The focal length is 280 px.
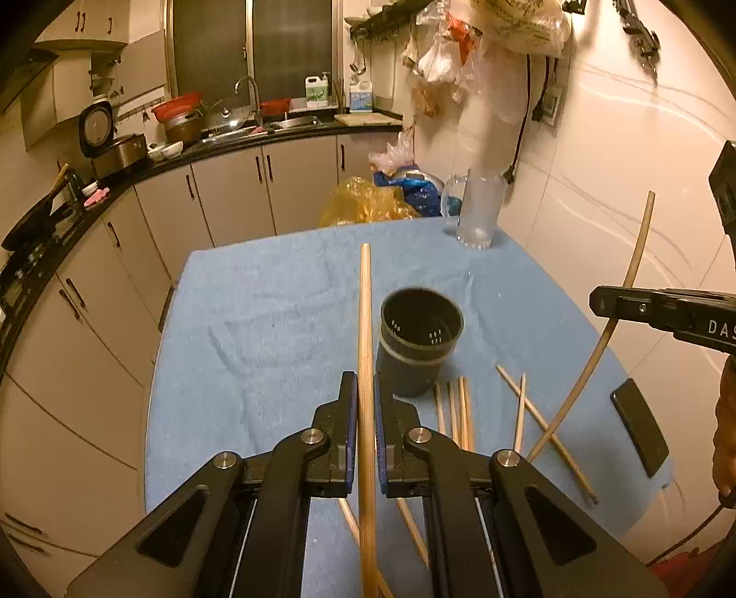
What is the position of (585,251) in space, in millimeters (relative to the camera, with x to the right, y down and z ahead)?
(495, -125, 487)

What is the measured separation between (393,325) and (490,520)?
0.787 ft

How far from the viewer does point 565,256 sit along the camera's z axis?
0.552 metres

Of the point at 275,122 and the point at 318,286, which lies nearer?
the point at 318,286

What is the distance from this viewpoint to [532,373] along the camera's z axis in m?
0.328

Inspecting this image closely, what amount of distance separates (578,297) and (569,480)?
47.3 centimetres

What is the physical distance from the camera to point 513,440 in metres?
0.264

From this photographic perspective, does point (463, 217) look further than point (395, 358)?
Yes

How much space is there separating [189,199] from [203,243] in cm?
27.8

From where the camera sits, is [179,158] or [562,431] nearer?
[562,431]

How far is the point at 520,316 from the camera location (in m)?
0.403

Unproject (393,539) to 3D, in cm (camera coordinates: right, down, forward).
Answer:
(2.6, 21.5, 19.5)

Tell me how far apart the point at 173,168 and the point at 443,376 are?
4.771ft

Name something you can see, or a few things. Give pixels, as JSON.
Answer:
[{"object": "dark cup", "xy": [420, 341]}]

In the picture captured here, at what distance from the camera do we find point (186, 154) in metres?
1.015

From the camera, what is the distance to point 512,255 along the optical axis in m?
0.524

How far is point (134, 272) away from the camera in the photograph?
0.998 m

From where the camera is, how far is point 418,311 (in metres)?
0.300
